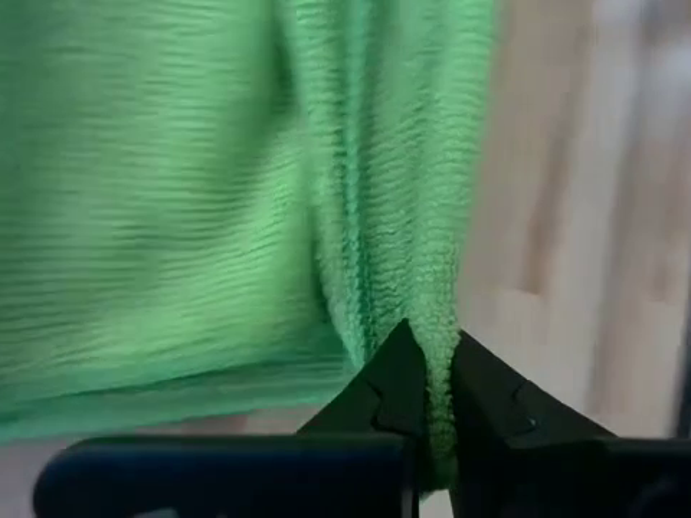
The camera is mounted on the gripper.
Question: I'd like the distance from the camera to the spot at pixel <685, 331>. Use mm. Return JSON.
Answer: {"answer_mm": 226}

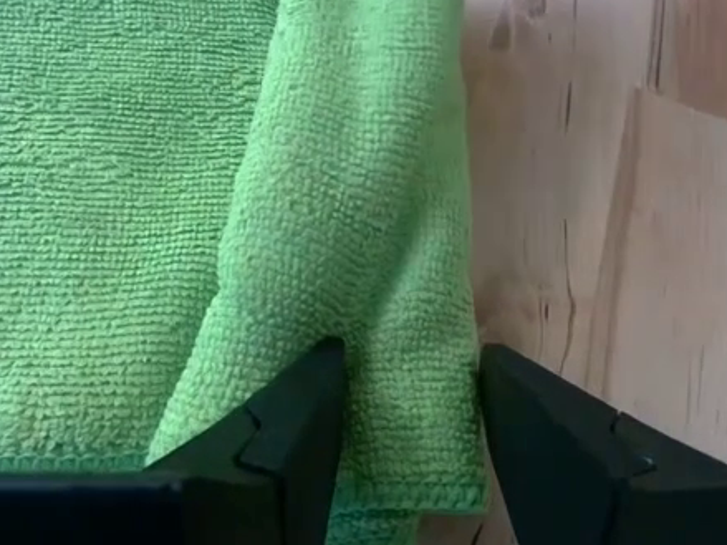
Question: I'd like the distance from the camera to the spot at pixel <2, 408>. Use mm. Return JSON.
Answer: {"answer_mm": 101}

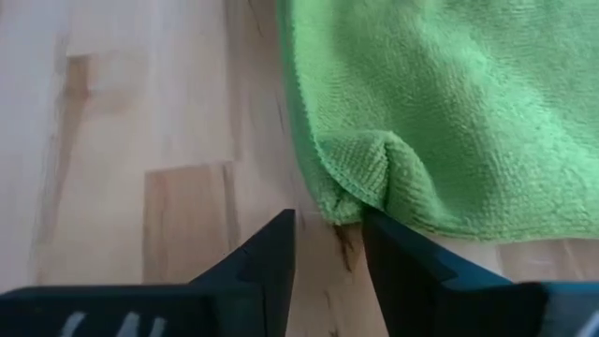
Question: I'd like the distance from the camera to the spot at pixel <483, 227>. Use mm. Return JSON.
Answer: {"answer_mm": 101}

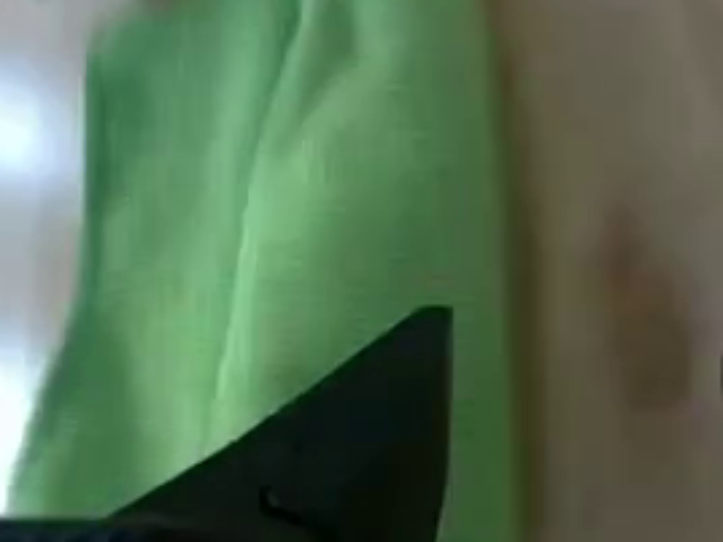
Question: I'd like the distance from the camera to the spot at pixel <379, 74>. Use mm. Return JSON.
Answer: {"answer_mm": 173}

